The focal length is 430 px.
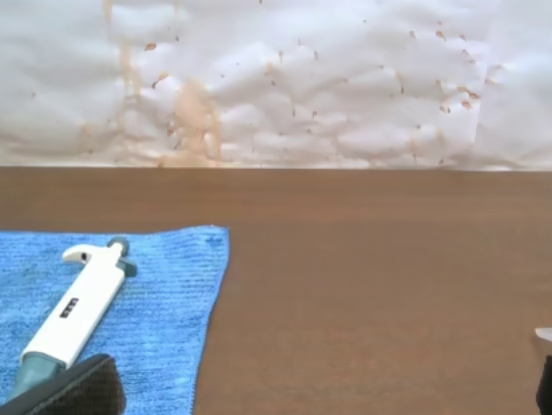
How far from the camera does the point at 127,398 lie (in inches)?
11.31

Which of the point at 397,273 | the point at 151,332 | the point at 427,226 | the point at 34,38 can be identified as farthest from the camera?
the point at 34,38

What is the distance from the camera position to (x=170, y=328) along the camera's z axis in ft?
1.125

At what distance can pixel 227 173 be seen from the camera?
0.614 m

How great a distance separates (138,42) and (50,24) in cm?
10.3

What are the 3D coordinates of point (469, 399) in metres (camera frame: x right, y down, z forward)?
(0.131, 0.130, 0.277)

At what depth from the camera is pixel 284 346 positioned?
12.92 inches

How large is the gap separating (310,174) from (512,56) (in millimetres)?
313

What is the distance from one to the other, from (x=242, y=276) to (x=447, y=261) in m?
0.202

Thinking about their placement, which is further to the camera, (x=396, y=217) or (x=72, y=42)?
(x=72, y=42)

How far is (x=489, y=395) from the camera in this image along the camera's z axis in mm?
280

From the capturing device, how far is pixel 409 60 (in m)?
0.561

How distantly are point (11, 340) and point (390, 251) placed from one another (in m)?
0.334

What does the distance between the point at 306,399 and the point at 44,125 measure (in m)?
0.522

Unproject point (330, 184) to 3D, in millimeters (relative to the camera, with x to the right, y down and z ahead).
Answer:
(75, -31, 579)

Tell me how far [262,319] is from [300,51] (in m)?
0.361

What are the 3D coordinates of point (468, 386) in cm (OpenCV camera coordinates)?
(13.5, 12.5, 28.7)

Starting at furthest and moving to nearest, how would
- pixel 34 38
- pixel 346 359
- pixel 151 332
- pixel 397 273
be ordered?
pixel 34 38 > pixel 397 273 > pixel 151 332 > pixel 346 359

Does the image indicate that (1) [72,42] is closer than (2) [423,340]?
No

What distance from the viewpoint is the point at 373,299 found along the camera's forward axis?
1.220 ft

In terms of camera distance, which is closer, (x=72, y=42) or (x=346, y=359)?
(x=346, y=359)

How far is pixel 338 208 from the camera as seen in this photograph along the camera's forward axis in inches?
20.50

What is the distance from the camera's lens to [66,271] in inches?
16.27
